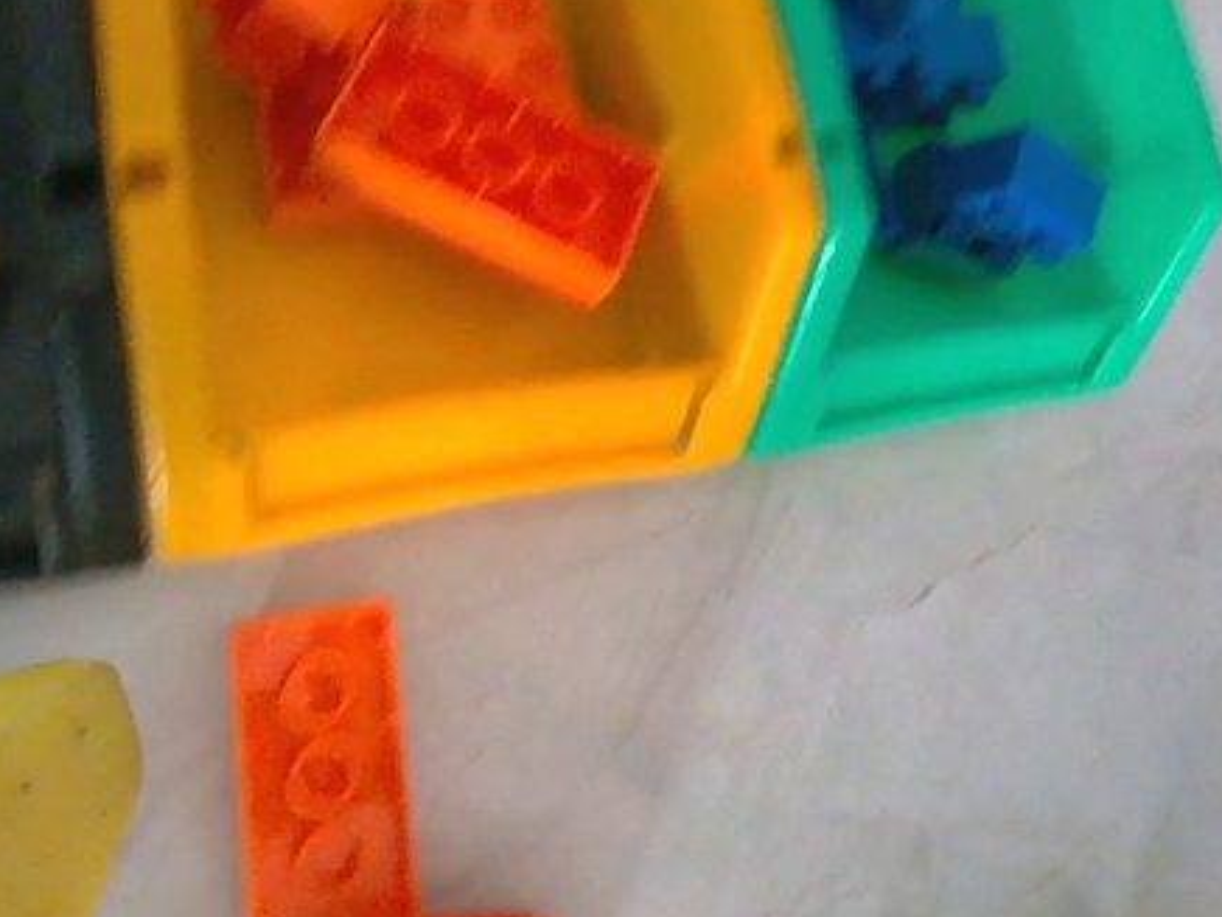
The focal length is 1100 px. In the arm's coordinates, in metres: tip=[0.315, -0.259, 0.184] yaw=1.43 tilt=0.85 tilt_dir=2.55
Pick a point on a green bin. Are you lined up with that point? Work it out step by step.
Green bin: pixel (985, 382)
Where the gripper would land, going straight down: (349, 666)
Gap right in the image ≈ 0.145 m
Gap up in the image ≈ 0.066 m
Image right, in the arm's axes = (cos(yaw), sin(yaw)) = (cos(1.43), sin(1.43)) = (0.140, 0.990)
Image up, in the arm's axes = (-sin(yaw), cos(yaw)) = (-0.990, 0.140)
Move = gap right × image right + gap up × image up = 0.145 × (0.140, 0.990) + 0.066 × (-0.990, 0.140) = (-0.045, 0.153) m
Goal = tip + move = (0.315, -0.259) + (-0.045, 0.153) = (0.270, -0.106) m
Distance to move = √((-0.045)² + 0.153²) = 0.159 m
Lined up (within 0.02 m)? 0.159 ≥ 0.02, so no
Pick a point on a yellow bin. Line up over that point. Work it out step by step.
Yellow bin: pixel (466, 458)
Where the gripper would land, going straight down: (349, 666)
Gap right in the image ≈ 0.015 m
Gap up in the image ≈ 0.039 m
Image right, in the arm's axes = (cos(yaw), sin(yaw)) = (cos(1.43), sin(1.43)) = (0.140, 0.990)
Image up, in the arm's axes = (-sin(yaw), cos(yaw)) = (-0.990, 0.140)
Move = gap right × image right + gap up × image up = 0.015 × (0.140, 0.990) + 0.039 × (-0.990, 0.140) = (-0.037, 0.020) m
Goal = tip + move = (0.315, -0.259) + (-0.037, 0.020) = (0.278, -0.239) m
Distance to move = √((-0.037)² + 0.020²) = 0.042 m
Lined up to begin with (within 0.02 m)? 0.042 ≥ 0.02, so no
